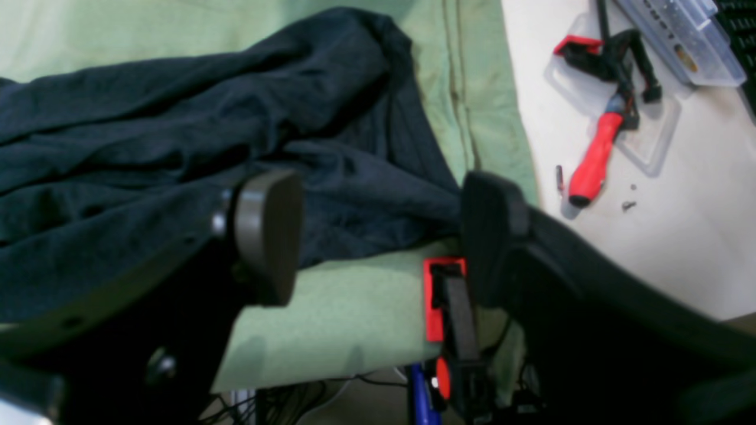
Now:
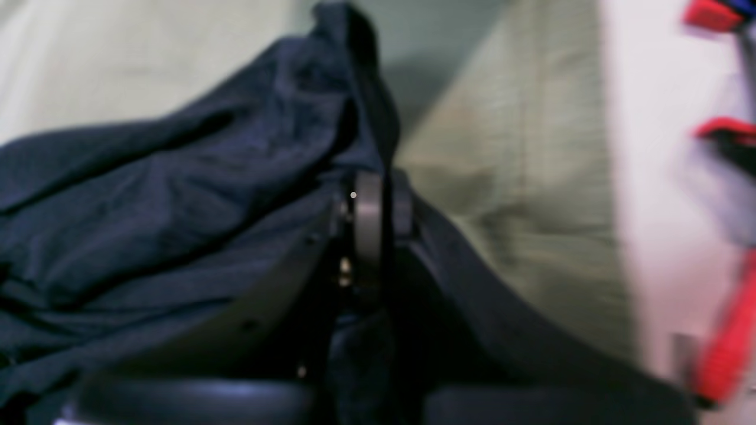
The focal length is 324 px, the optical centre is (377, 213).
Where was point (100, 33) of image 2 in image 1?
out of view
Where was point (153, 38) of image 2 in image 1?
out of view
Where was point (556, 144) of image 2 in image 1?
[478, 53]
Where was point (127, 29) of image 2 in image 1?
out of view
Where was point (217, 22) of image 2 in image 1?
out of view
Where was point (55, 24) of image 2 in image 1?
out of view
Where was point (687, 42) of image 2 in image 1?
out of view
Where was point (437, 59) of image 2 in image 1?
out of view
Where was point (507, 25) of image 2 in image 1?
out of view
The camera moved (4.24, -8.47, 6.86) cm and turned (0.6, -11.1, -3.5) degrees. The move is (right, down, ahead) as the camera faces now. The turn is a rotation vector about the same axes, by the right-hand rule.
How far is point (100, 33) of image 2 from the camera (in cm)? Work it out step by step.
Same point in image 1: out of view, so can't triangulate
Depth by eye: about 19.5 cm
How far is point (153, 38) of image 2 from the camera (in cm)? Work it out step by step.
Same point in image 1: out of view, so can't triangulate
Depth by eye: about 19.3 cm
